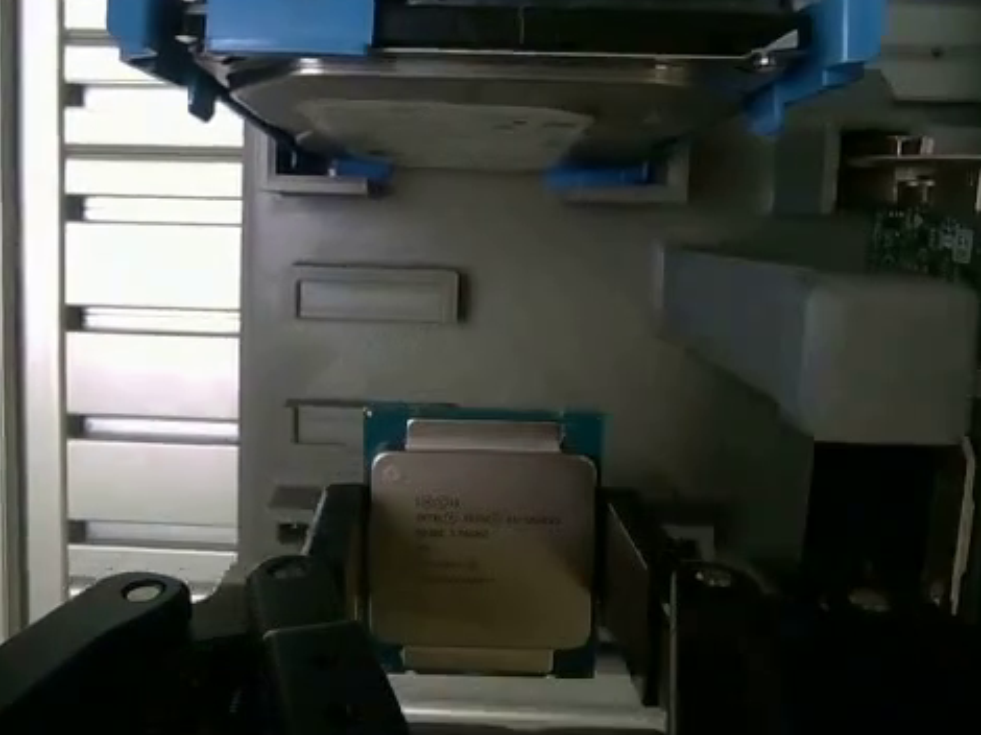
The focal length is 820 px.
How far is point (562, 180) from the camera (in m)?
0.267
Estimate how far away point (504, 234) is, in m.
0.277
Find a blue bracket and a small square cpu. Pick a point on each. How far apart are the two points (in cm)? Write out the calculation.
Blue bracket: at (846, 17), depth ≈ 11.7 cm
Small square cpu: at (485, 498), depth ≈ 13.7 cm
Offset in the image plane ≈ 8.9 cm
Depth offset = 13.7 - 11.7 = 2.0 cm
Distance = √(offset in the image plane² + depth offset²) = √(8.9² + 2.0²) = 9.1 cm
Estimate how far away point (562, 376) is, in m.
0.280
